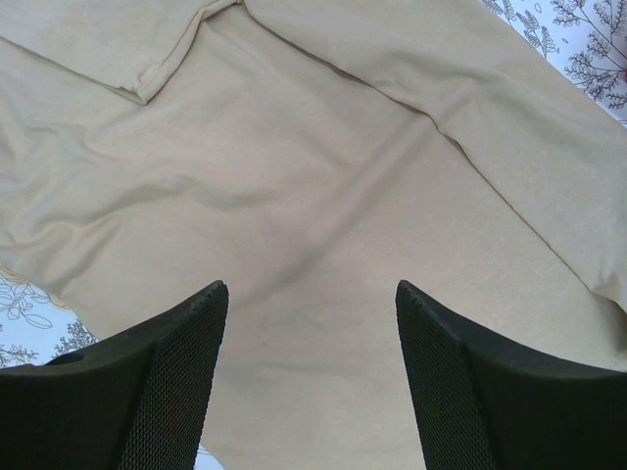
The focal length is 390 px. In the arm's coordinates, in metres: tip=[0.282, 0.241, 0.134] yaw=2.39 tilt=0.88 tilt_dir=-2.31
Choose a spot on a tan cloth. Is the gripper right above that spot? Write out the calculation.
Tan cloth: at (268, 175)
Where the gripper would land: (315, 268)
Gap right in the image ≈ -0.032 m
Gap up in the image ≈ 0.065 m
Image right, in the arm's axes = (cos(yaw), sin(yaw)) = (cos(2.39), sin(2.39)) = (-0.731, 0.683)
Image up, in the arm's axes = (-sin(yaw), cos(yaw)) = (-0.683, -0.731)
Move = gap right × image right + gap up × image up = -0.032 × (-0.731, 0.683) + 0.065 × (-0.683, -0.731) = (-0.021, -0.069) m
New position = tip + move = (0.282, 0.241) + (-0.021, -0.069) = (0.261, 0.172) m
Distance to move = √((-0.021)² + (-0.069)²) = 0.072 m
Lined up (within 0.02 m)? 0.072 ≥ 0.02, so no
